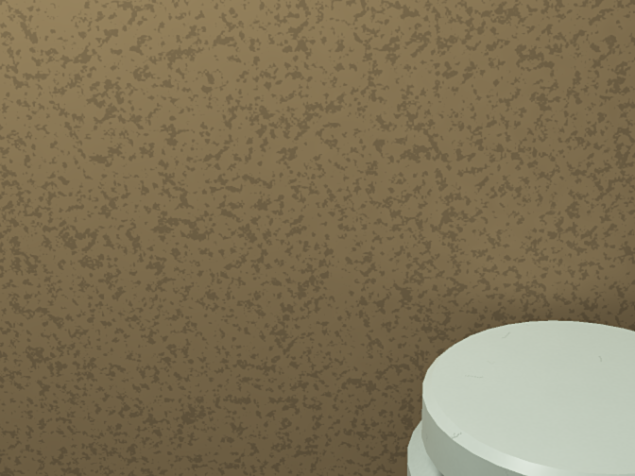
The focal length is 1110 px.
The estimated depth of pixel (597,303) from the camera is 11.5 in.
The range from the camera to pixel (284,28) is 10.5 in.
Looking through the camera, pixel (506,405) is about 9.8 in away.
